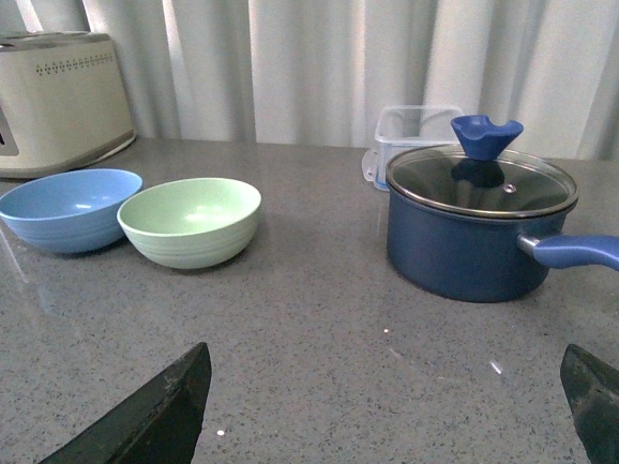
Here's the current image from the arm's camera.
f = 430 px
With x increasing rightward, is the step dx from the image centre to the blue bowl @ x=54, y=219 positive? no
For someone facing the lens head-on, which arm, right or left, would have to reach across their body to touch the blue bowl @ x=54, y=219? left
